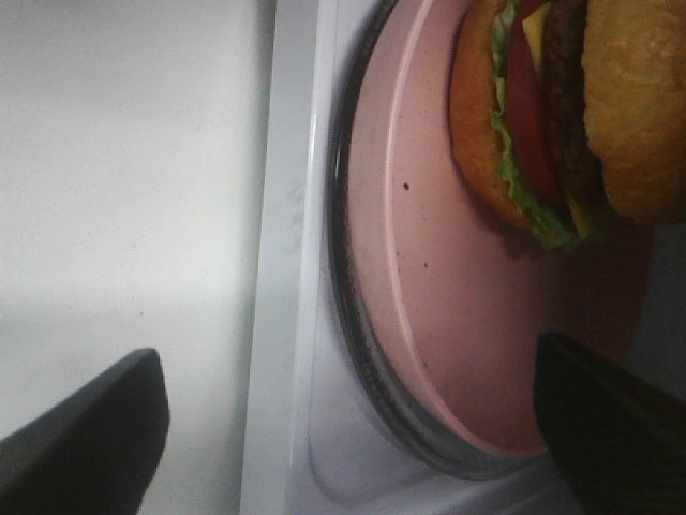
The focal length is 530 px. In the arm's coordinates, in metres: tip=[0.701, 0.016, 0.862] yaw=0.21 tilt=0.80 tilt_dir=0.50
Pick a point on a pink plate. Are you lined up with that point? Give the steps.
Pink plate: at (461, 289)
Spot straight below the gripper: (155, 300)
Error right in the image ≈ 0.110 m
Error up in the image ≈ -0.006 m (measured parallel to the ground, though from here the point appears above the landing spot)
Image right, in the arm's axes = (cos(yaw), sin(yaw)) = (cos(0.21), sin(0.21)) = (0.978, 0.208)
Image up, in the arm's axes = (-sin(yaw), cos(yaw)) = (-0.208, 0.978)
Move = error right × image right + error up × image up = 0.110 × (0.978, 0.208) + (-0.006) × (-0.208, 0.978) = (0.109, 0.017) m
Target = tip + move = (0.701, 0.016) + (0.109, 0.017) = (0.810, 0.033) m
Distance to move = √(0.109² + 0.017²) = 0.110 m
Lined up (within 0.02 m)? 0.110 ≥ 0.02, so no
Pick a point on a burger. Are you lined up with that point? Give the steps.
Burger: at (568, 88)
Spot straight below the gripper: (155, 300)
Error right in the image ≈ 0.102 m
Error up in the image ≈ 0.071 m
Image right, in the arm's axes = (cos(yaw), sin(yaw)) = (cos(0.21), sin(0.21)) = (0.978, 0.208)
Image up, in the arm's axes = (-sin(yaw), cos(yaw)) = (-0.208, 0.978)
Move = error right × image right + error up × image up = 0.102 × (0.978, 0.208) + 0.071 × (-0.208, 0.978) = (0.085, 0.091) m
Target = tip + move = (0.701, 0.016) + (0.085, 0.091) = (0.786, 0.107) m
Distance to move = √(0.085² + 0.091²) = 0.125 m
Lined up (within 0.02 m)? 0.125 ≥ 0.02, so no
